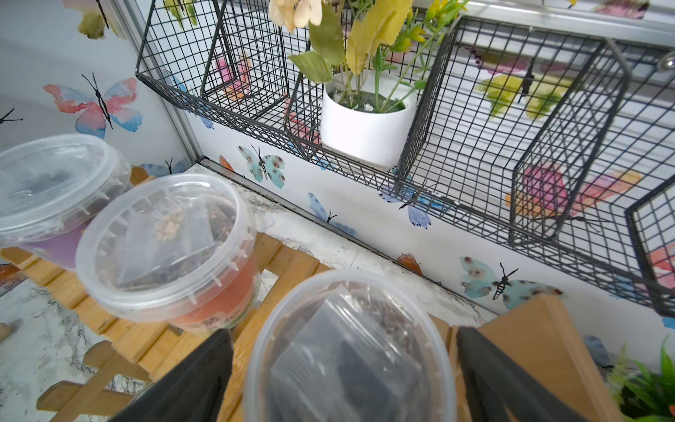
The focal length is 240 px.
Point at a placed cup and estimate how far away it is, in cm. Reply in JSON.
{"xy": [167, 260], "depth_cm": 9.9}
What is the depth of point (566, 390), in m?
0.127
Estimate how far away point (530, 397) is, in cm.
6.3
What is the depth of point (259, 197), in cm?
59.4
